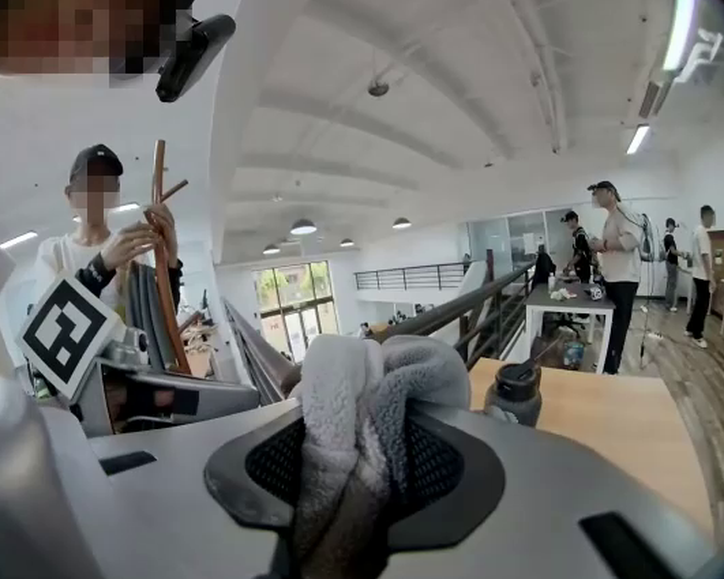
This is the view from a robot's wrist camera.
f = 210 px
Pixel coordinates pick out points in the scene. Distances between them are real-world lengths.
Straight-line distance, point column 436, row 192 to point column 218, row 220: 546 cm.
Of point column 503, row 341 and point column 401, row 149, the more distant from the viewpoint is point column 401, row 149.
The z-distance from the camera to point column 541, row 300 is 156 cm.
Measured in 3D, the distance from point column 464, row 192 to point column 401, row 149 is 231 cm.
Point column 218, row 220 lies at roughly 218 cm from the camera.
